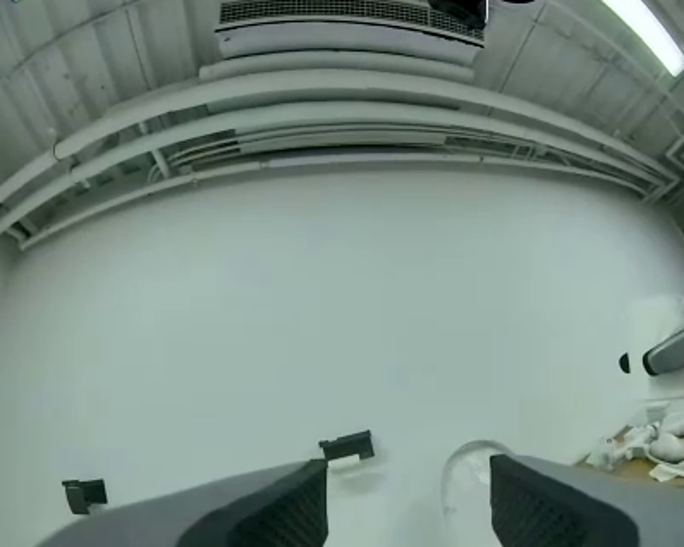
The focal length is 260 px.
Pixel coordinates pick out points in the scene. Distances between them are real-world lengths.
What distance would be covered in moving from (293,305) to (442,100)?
1388mm

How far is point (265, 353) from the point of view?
3.309ft

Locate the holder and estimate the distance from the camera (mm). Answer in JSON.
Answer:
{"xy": [348, 448], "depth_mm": 781}

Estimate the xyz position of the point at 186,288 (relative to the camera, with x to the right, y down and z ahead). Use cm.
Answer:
(-73.3, 4.3, 120.8)

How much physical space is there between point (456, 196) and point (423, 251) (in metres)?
0.528

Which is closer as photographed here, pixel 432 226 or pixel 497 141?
pixel 432 226

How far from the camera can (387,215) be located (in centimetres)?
139.6

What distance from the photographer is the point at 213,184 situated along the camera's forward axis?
1611 millimetres

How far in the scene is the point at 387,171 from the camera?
5.326ft

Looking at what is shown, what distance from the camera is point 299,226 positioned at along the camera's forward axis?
137.1 cm

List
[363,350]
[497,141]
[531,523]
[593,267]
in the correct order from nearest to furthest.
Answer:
[531,523], [363,350], [593,267], [497,141]

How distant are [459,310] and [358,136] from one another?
1201 millimetres

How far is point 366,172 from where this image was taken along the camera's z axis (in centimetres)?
161.2

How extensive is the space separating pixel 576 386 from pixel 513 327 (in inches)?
17.63

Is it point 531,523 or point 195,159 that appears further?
point 195,159

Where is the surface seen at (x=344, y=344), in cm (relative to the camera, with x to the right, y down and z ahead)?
(0.4, 27.8, 100.7)

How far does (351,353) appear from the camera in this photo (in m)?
0.985

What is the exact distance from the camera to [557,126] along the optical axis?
126.5 cm
